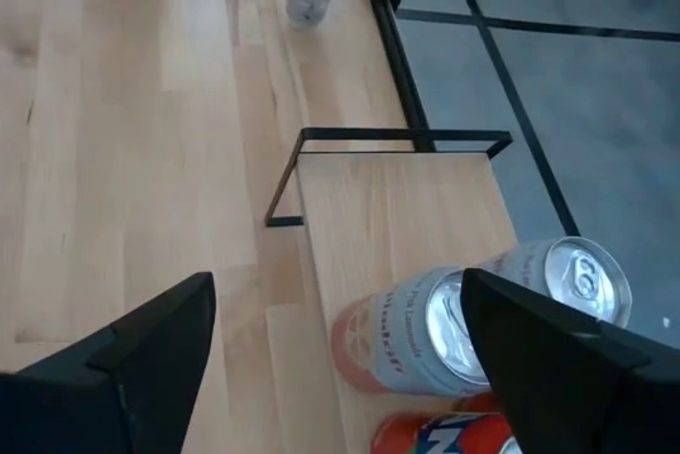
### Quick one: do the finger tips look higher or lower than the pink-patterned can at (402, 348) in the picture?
higher

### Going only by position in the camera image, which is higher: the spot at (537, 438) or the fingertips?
the fingertips

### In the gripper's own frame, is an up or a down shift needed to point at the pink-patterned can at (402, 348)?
down

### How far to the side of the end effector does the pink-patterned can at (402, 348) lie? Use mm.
40 millimetres right

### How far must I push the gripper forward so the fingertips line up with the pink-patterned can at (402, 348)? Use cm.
7.4 centimetres

